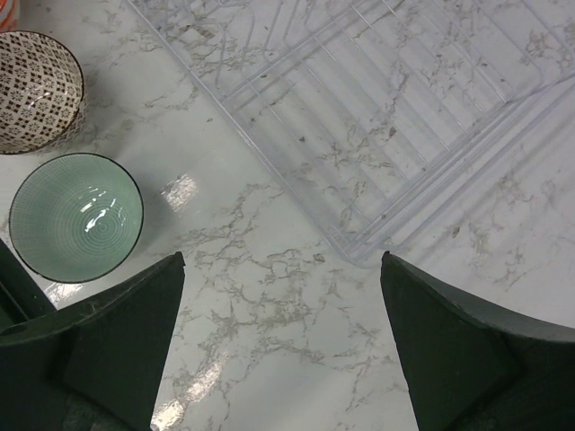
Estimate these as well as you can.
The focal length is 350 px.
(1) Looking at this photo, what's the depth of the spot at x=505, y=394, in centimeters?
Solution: 6.7 centimeters
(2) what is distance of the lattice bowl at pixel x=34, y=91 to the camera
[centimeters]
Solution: 35.5 centimeters
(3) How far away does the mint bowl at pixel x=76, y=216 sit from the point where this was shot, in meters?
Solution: 0.332 meters
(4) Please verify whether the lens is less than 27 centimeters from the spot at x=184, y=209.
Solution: nope
